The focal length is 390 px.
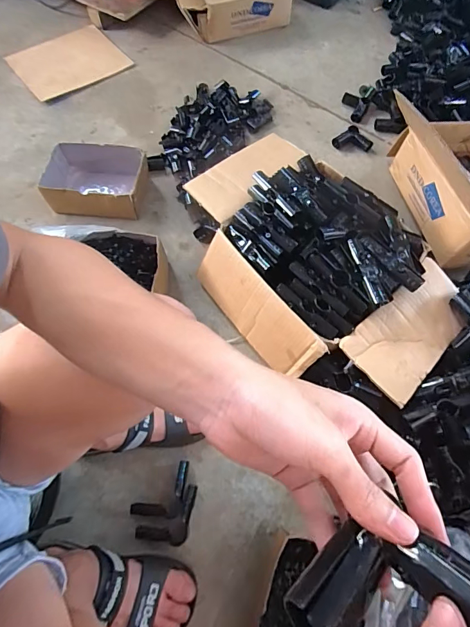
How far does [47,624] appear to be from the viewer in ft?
1.39

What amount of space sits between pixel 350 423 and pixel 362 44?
4.386ft

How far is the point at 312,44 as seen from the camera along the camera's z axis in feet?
3.74

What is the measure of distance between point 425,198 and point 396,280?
0.28 meters

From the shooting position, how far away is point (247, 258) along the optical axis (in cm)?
72.6

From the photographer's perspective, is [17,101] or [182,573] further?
[17,101]

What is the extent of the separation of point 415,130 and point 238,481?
79.2cm

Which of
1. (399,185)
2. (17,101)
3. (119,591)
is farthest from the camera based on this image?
(17,101)

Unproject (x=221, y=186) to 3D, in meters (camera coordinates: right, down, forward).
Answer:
(-0.027, -0.276, 0.786)

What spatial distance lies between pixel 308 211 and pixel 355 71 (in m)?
0.77

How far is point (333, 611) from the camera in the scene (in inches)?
9.02

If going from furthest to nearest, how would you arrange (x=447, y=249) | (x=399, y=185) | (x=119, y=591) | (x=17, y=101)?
(x=17, y=101) → (x=399, y=185) → (x=447, y=249) → (x=119, y=591)

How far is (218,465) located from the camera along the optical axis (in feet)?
2.45

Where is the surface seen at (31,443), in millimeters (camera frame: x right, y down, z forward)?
(-204, 122, 438)

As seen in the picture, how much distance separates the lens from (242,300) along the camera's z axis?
765 millimetres

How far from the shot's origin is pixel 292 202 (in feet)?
2.33

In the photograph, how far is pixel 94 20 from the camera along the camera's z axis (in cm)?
112.9

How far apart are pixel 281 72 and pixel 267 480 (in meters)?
1.10

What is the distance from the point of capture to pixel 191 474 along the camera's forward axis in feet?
2.42

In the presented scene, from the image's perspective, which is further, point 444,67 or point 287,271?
point 444,67

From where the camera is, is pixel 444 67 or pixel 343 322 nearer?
pixel 343 322

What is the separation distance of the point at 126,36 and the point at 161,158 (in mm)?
585

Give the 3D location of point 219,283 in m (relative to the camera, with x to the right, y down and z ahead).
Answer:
(-0.029, -0.072, 0.802)
